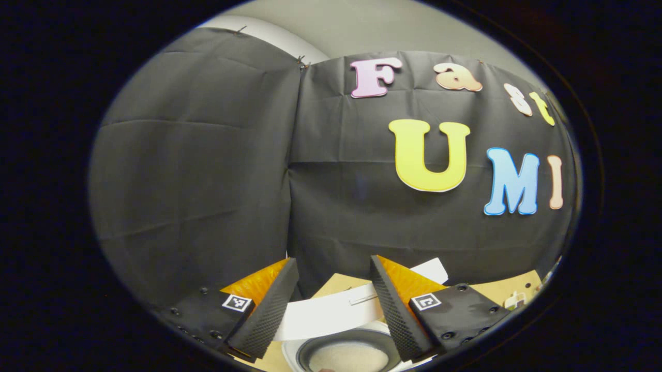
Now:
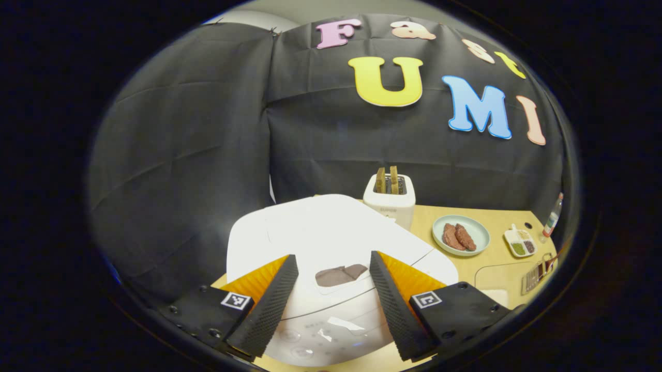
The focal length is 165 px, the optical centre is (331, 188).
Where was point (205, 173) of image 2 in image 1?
[216, 241]
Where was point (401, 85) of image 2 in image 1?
[445, 164]
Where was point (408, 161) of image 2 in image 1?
[435, 249]
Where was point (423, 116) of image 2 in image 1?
[460, 201]
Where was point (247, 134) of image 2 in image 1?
[266, 200]
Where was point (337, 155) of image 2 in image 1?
[364, 238]
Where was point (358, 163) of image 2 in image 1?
[385, 248]
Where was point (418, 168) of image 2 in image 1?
[443, 254]
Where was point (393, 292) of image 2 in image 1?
on the gripper
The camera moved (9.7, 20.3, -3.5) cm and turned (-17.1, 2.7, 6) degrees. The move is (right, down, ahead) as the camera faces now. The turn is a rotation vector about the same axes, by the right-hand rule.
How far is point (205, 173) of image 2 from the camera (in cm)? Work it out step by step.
In image 1: (216, 241)
Lens distortion: too large to triangulate
Depth by eye ~ 56.8 cm
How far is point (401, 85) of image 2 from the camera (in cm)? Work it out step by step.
In image 1: (445, 164)
Lens distortion: too large to triangulate
Depth by eye ~ 57.3 cm
